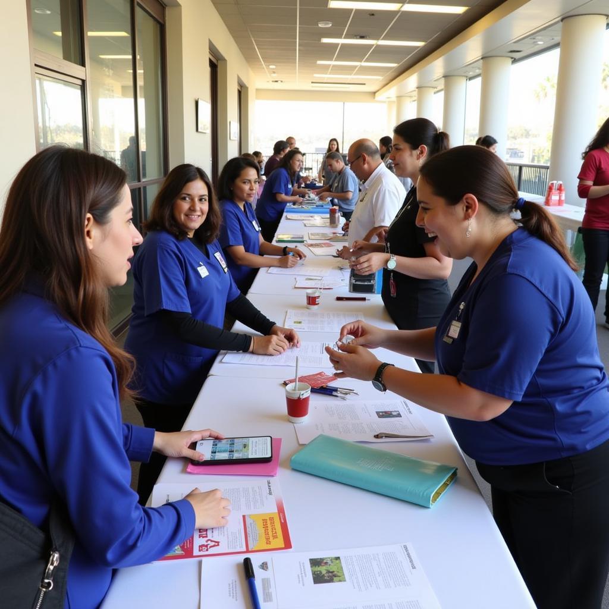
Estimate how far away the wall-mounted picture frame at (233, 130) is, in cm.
1011.7
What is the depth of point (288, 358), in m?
1.932
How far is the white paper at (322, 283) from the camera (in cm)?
304.5
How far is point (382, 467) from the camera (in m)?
1.208
